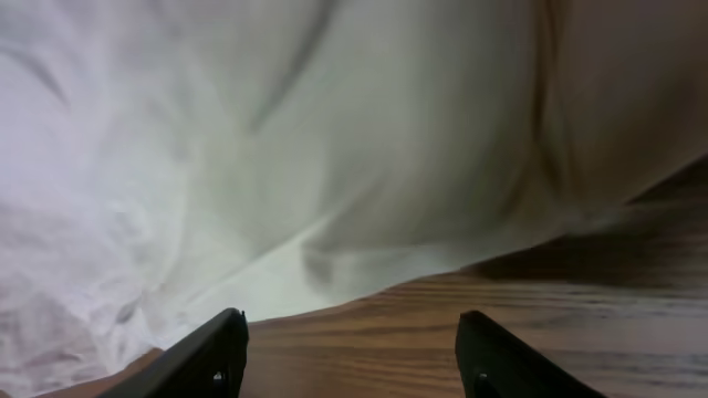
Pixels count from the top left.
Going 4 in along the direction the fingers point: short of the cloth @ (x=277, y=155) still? No
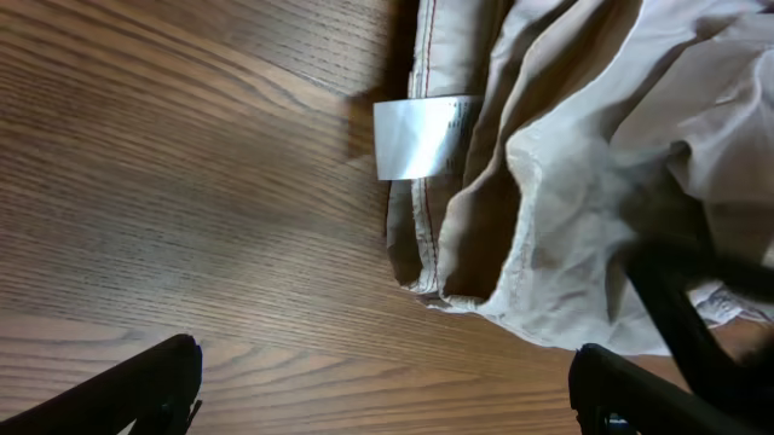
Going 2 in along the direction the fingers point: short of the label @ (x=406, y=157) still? Yes
